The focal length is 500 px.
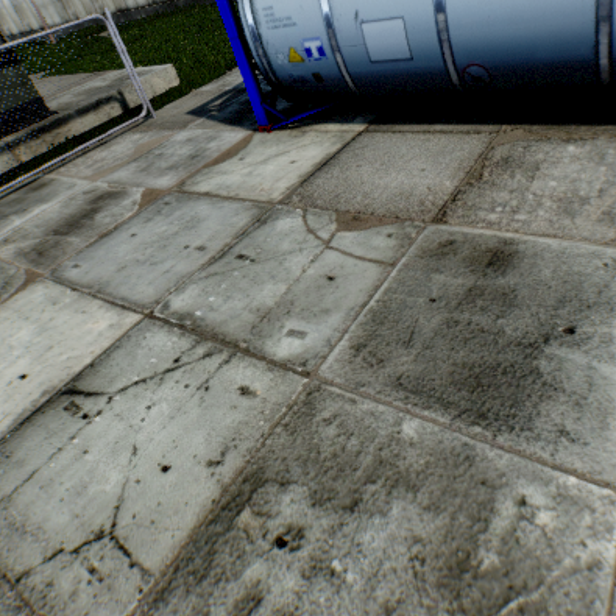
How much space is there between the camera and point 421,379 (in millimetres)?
3353

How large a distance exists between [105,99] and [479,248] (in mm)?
10228

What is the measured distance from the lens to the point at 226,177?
22.5ft

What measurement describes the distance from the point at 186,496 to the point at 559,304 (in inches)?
108

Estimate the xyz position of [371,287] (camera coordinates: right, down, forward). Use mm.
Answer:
(542, -190, 4190)

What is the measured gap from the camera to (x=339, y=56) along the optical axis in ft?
20.3

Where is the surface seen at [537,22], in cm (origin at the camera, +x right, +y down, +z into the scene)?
(232, -288, 457)

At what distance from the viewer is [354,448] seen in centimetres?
313

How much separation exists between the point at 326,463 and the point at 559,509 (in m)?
1.25

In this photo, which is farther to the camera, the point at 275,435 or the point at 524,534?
the point at 275,435

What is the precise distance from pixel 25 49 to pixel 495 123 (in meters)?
39.4

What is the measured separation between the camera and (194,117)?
963cm

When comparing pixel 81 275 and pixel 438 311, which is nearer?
pixel 438 311

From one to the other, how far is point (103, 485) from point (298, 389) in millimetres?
1369

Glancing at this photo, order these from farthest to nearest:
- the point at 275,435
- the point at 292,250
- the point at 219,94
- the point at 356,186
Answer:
the point at 219,94, the point at 356,186, the point at 292,250, the point at 275,435

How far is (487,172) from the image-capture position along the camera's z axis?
5073 mm

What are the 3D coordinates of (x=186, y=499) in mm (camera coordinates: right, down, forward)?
(-714, 1110, 3219)

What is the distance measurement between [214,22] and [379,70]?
16895 mm

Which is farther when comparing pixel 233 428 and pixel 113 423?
pixel 113 423

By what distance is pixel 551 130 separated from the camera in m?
5.39

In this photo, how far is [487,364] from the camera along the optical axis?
10.8 feet

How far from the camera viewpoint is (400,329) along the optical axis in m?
3.74

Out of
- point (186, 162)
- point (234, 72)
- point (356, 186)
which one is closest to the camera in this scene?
point (356, 186)
